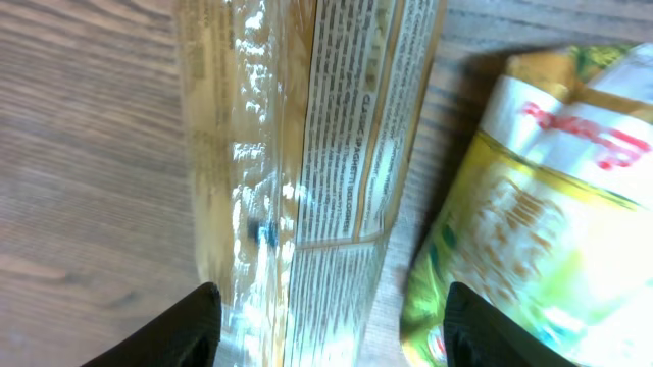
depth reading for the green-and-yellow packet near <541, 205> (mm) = 86
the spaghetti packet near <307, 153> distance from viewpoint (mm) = 95
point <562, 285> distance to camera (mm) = 83
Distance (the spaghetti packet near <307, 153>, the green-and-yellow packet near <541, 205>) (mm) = 64
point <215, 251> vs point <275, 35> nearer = point <275, 35>
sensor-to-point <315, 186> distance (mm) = 100
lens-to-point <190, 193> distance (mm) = 158
